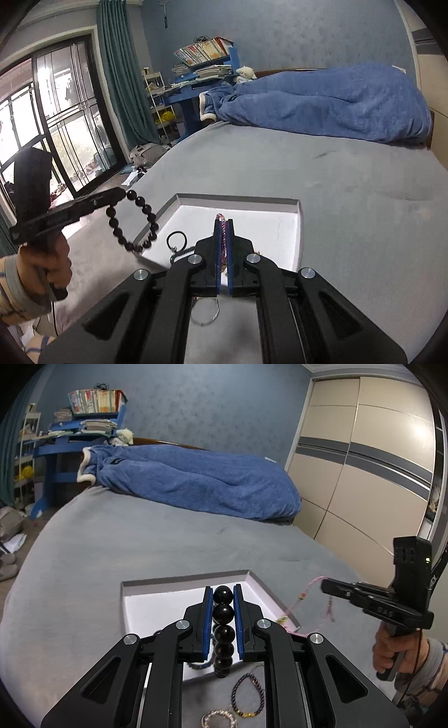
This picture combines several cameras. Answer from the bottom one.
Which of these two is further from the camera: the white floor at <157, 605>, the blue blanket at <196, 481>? blue blanket
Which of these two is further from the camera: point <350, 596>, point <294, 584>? point <294, 584>
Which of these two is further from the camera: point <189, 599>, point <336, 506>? point <336, 506>
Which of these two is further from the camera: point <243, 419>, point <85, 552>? point <243, 419>
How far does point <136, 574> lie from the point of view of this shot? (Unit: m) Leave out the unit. 0.338
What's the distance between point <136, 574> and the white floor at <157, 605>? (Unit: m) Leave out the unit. 0.099
